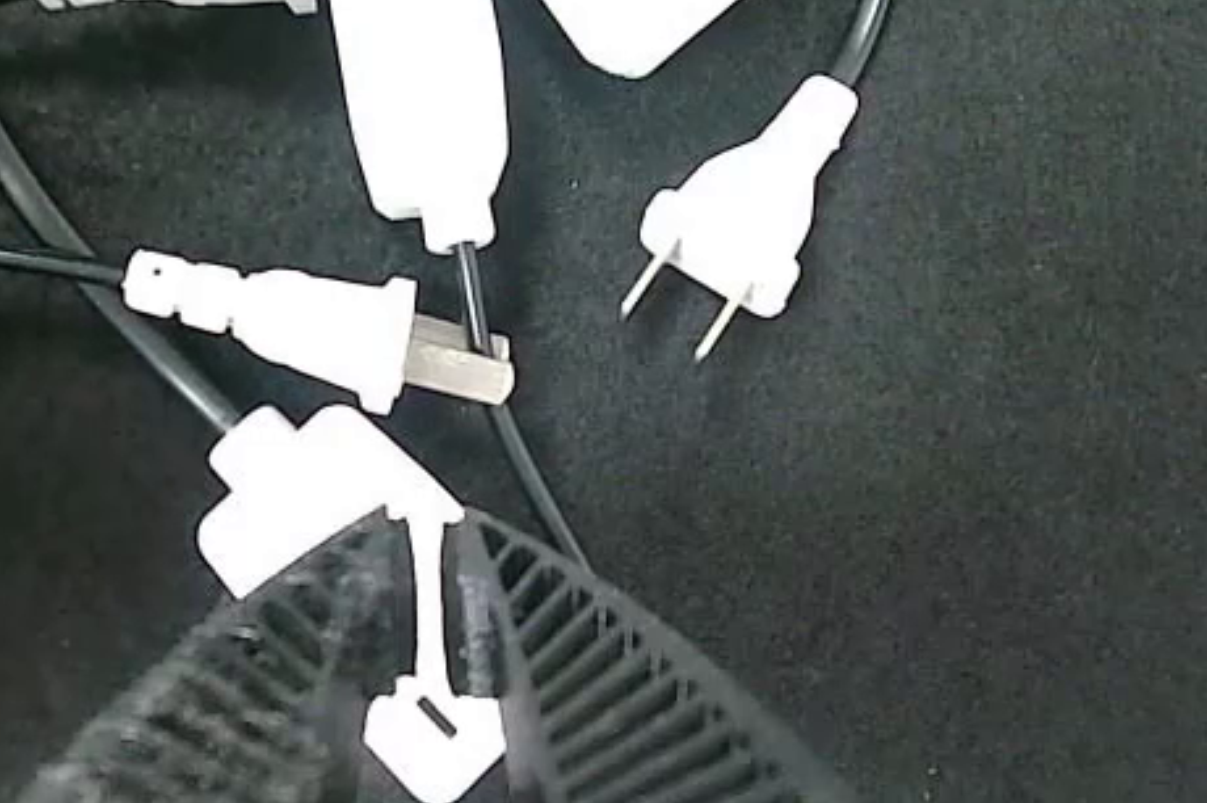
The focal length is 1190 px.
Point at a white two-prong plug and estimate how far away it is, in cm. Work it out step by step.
Pixel: (738, 232)
Edges: (675, 186), (808, 233)
Size in the image = sqrt((808 - 675)^2 + (233 - 186)^2) = 141 px
True size: about 2.1 cm
Distance = focal length * true size / size in the image = 1190 * 2.1 / 141 = 17.7 cm
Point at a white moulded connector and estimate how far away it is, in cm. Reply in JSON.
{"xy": [415, 736], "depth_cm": 15.1}
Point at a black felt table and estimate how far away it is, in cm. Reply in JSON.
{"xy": [1119, 436], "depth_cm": 19.1}
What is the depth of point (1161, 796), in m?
0.185
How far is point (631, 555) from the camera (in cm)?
18.0
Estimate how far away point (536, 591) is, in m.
0.124
